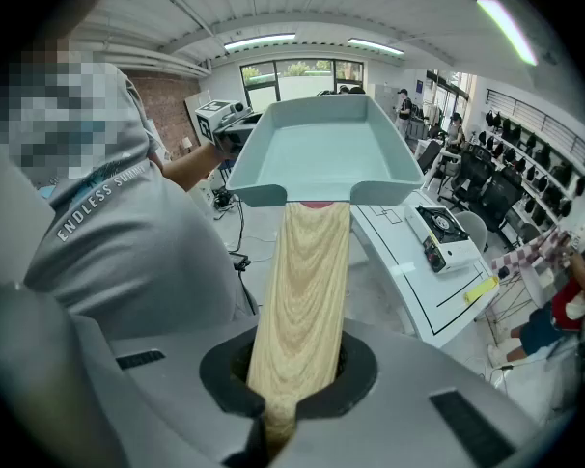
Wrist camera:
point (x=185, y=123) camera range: 2.24 m
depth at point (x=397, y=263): 0.49 m
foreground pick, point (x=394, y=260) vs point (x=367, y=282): point (x=394, y=260)
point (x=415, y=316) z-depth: 0.35 m
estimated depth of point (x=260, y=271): 1.46 m
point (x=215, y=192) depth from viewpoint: 2.41 m
